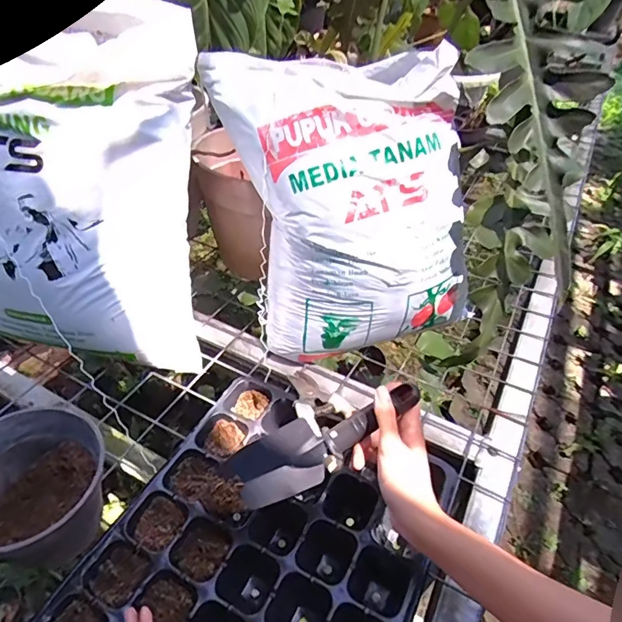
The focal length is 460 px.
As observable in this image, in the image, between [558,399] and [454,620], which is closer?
[454,620]

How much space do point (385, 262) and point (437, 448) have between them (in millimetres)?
219

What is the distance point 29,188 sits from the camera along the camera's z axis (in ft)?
1.516

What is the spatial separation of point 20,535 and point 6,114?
15.20 inches

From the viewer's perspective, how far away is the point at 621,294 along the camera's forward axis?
219.0cm

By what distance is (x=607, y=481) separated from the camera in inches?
59.00

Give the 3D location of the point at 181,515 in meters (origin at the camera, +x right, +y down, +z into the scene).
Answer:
(-0.127, 0.201, 0.454)

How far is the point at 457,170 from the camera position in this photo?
0.536 meters

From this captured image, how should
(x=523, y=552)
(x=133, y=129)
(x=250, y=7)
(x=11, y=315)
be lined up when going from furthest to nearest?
(x=523, y=552), (x=250, y=7), (x=11, y=315), (x=133, y=129)

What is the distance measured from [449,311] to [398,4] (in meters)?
0.813

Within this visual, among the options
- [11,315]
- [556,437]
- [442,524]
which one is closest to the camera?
[442,524]

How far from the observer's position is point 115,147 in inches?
18.67

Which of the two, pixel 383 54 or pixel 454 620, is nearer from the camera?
pixel 454 620

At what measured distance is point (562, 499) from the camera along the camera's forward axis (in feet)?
4.735

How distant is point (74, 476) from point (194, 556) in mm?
132

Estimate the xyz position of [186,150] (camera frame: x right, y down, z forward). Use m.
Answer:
(-0.142, -0.182, 0.525)

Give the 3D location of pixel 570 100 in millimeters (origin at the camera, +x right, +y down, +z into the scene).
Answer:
(275, -224, 489)

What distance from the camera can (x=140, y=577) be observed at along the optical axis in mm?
411

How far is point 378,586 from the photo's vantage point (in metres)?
0.430

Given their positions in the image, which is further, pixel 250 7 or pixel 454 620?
pixel 250 7

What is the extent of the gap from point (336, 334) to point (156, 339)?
8.64 inches

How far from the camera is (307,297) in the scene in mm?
542

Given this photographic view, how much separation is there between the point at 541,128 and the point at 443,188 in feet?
0.386
